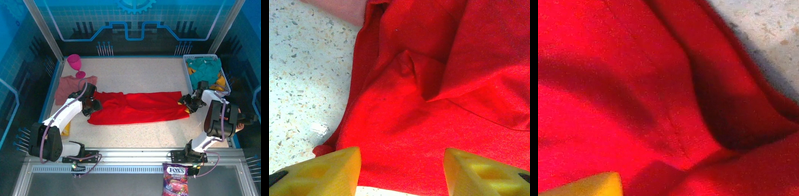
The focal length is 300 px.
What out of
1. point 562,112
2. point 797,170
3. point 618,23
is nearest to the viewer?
point 797,170

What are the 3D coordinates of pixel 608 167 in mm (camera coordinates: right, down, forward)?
(-26, 30, 137)

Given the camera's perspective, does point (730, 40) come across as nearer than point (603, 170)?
Yes

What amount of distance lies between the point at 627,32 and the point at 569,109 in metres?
0.047

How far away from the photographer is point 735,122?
95 mm

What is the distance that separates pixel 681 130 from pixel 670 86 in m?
0.016

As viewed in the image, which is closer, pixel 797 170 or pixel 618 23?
pixel 797 170

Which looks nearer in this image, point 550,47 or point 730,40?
point 730,40

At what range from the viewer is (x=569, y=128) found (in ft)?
0.440

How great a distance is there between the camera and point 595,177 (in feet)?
0.298

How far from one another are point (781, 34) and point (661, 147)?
0.060 m

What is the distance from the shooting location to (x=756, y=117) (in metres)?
0.090

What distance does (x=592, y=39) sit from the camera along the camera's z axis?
107 millimetres

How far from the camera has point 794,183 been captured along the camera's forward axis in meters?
0.078

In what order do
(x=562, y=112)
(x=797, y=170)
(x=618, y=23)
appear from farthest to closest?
(x=562, y=112) → (x=618, y=23) → (x=797, y=170)

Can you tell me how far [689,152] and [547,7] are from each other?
0.237 ft

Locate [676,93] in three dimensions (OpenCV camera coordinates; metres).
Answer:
(0.003, -0.002, 0.099)

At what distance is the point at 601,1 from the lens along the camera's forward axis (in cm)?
9.7

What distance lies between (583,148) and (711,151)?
6.4 cm

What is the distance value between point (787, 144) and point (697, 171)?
0.033 m

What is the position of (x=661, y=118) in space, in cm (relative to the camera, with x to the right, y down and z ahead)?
(-0.2, 0.7, 10.8)

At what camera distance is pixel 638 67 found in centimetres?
10.3

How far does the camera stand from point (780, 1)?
0.076 m
